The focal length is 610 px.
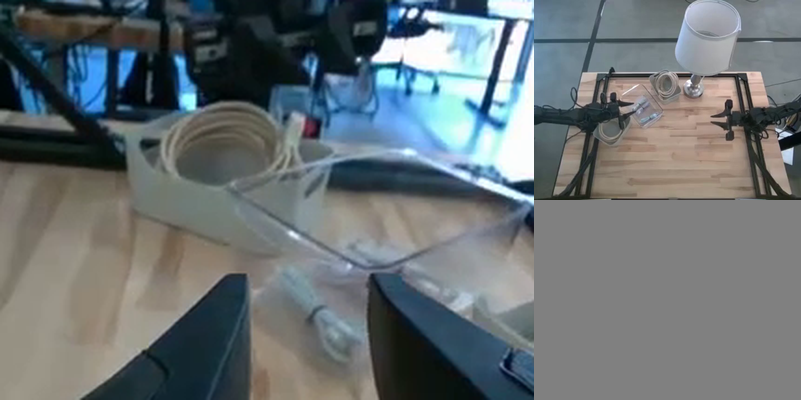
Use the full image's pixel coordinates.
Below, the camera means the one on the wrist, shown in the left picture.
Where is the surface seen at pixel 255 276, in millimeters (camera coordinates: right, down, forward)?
(-10, 69, 548)

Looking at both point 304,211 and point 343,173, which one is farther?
point 343,173

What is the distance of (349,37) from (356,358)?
0.26 metres

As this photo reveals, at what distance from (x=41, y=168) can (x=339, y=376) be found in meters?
0.45

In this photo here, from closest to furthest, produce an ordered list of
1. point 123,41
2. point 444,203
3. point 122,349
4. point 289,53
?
point 122,349, point 289,53, point 444,203, point 123,41

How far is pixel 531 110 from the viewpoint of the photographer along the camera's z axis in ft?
14.78

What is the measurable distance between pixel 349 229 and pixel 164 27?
3.926ft

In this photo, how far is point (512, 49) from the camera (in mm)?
4529

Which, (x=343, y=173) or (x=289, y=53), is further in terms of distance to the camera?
(x=343, y=173)

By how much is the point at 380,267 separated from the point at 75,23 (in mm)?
1432

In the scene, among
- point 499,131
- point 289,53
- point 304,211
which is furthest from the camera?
point 499,131

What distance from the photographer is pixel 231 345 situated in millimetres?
77

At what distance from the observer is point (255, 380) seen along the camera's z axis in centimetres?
42.3

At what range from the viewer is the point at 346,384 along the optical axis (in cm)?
43.0

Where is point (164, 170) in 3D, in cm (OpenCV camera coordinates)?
(-10.4, -3.0, 61.9)

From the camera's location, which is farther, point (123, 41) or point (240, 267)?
point (123, 41)

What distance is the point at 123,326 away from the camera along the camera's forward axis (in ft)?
1.51

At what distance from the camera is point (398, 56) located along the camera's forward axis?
467.0 cm

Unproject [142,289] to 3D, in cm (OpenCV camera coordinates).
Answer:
(-10.4, 7.5, 50.7)

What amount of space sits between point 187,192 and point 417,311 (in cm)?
51.8

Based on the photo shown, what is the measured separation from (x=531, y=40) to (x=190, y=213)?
4.54 m

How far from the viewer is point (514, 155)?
12.332 ft

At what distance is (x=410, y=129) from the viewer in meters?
3.93
